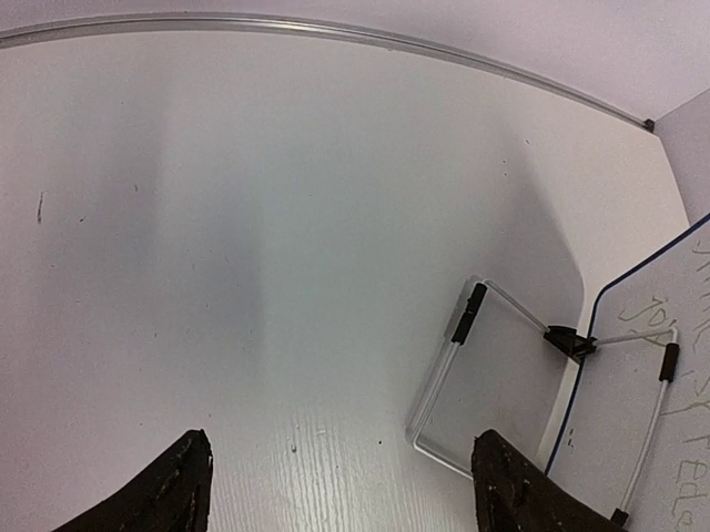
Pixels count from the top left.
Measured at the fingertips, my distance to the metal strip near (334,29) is 16.2 inches.
